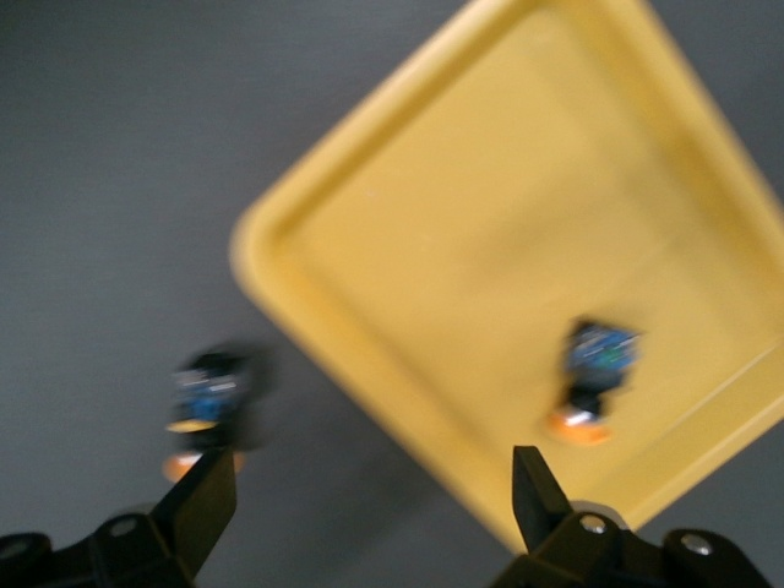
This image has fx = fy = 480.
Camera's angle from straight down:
14 degrees
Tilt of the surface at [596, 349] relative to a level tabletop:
17 degrees
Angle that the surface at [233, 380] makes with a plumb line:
18 degrees
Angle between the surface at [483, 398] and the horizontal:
0 degrees
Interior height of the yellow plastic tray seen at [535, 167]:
2.8 cm
